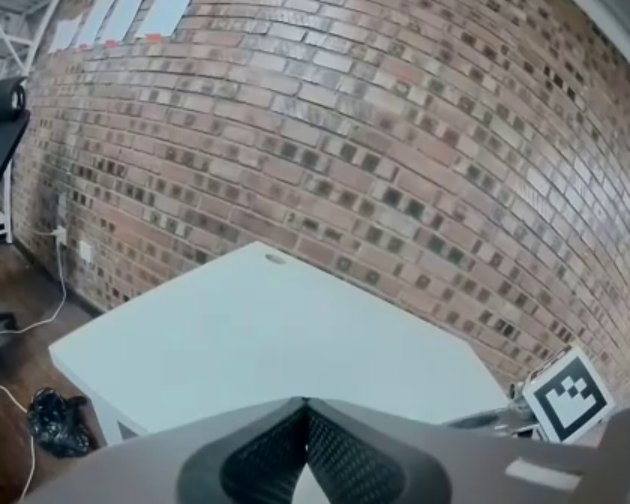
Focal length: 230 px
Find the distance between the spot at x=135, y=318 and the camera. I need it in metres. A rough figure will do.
0.21 metres
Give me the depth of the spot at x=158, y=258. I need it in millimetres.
752 millimetres
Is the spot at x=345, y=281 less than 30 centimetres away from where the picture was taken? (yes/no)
No
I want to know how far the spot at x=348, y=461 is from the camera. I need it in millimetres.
61 millimetres
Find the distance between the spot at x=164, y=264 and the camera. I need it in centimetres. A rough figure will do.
75 centimetres
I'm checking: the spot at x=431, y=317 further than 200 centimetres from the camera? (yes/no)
No
